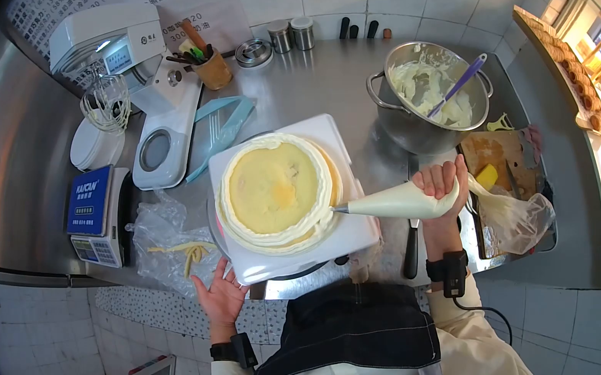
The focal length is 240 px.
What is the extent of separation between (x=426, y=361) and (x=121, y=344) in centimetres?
229.1

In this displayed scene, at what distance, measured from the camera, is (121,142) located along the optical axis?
68.1cm

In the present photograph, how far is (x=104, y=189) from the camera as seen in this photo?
21.01 inches

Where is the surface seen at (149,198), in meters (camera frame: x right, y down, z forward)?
(-0.554, 0.036, 0.732)

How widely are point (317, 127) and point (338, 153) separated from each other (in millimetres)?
67

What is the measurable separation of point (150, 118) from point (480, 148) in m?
1.03

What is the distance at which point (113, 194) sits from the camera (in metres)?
0.56

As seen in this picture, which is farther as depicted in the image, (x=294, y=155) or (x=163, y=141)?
(x=163, y=141)

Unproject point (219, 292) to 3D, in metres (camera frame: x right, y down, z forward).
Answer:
(-0.161, 0.205, 0.411)

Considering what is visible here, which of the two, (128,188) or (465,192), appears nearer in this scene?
(465,192)

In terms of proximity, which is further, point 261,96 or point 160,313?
point 160,313

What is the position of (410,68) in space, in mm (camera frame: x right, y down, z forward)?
(268, -299, 484)

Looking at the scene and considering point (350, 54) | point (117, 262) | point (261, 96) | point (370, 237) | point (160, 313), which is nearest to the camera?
point (370, 237)

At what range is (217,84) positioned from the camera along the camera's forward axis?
2.190 ft

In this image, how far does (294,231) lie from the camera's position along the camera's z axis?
337mm

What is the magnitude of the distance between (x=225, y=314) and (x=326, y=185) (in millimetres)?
314

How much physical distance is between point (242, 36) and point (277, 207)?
2.162ft

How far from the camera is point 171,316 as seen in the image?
1.25m

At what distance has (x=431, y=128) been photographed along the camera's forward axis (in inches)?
16.78

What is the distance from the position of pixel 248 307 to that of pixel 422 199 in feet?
4.11

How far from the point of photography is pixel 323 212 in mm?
339

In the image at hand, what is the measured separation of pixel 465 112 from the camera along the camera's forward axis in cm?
43.5

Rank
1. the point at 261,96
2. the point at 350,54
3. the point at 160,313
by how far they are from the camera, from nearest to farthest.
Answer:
the point at 350,54, the point at 261,96, the point at 160,313
